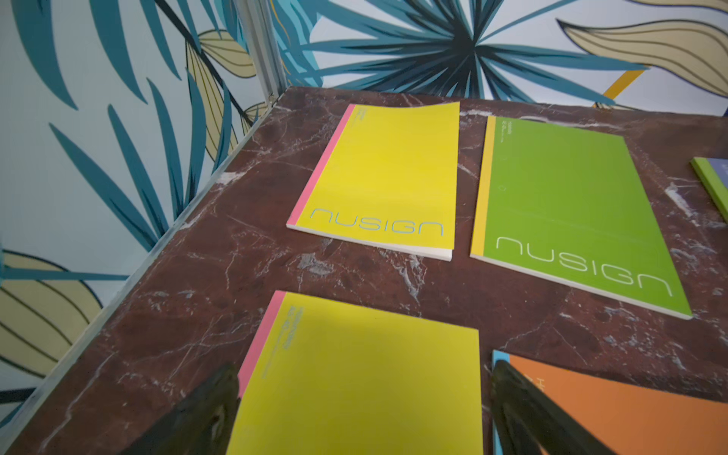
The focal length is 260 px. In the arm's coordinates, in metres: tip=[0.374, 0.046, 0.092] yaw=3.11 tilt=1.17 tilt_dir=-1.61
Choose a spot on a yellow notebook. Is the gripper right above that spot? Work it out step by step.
Yellow notebook: pixel (387, 173)
Going straight down, the gripper lands at: (362, 403)
Offset right in the image: about 0.027 m
Offset up in the image: about 0.191 m
Image right, in the arm's axes = (cos(yaw), sin(yaw)) = (cos(3.11), sin(3.11)) = (-1.000, 0.032)
Image up, in the arm's axes = (-sin(yaw), cos(yaw)) = (-0.032, -1.000)
Move = offset right * image right + offset up * image up = 0.027 * (-1.000, 0.032) + 0.191 * (-0.032, -1.000) = (-0.033, -0.190) m
Goal = tip + move = (0.374, 0.046) + (-0.033, -0.190) = (0.341, -0.144) m
Length of the move = sqrt((-0.033)^2 + (-0.190)^2) = 0.193 m
Lined up (within 0.02 m)? 0.193 >= 0.02, so no
